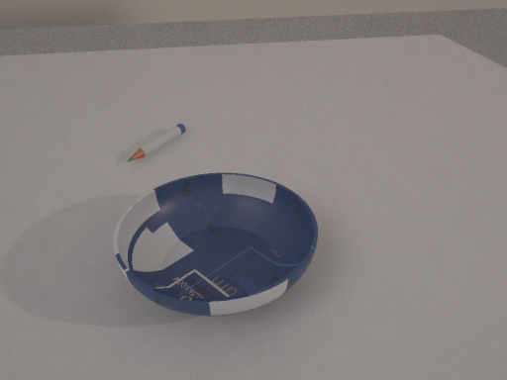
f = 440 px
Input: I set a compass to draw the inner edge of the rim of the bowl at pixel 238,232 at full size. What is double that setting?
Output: Approximately 5 inches.
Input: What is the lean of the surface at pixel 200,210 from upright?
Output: Approximately 49 degrees.
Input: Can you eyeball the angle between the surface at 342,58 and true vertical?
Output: Approximately 90 degrees.
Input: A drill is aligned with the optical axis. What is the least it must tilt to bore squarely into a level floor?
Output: Approximately 56 degrees.
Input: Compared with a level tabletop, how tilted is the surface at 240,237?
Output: Approximately 0 degrees.
